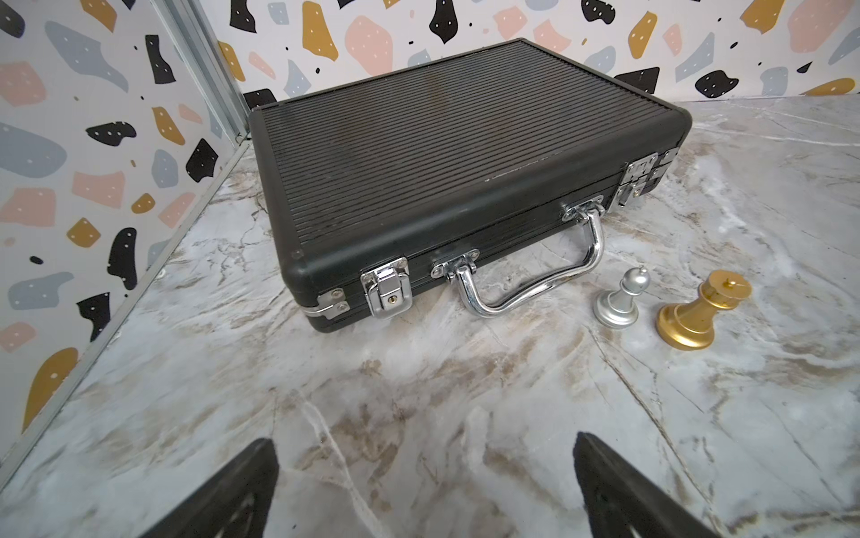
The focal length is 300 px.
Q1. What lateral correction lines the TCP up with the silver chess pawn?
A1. Right by 119 millimeters

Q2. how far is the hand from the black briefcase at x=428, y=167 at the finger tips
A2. 157 millimeters

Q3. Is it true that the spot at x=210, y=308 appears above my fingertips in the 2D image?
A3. Yes

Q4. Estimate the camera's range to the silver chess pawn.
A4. 187 millimeters

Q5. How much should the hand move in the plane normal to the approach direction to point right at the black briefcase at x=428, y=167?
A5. Right by 2 millimeters; up by 61 millimeters

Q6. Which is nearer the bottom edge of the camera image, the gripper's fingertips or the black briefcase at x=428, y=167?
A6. The gripper's fingertips

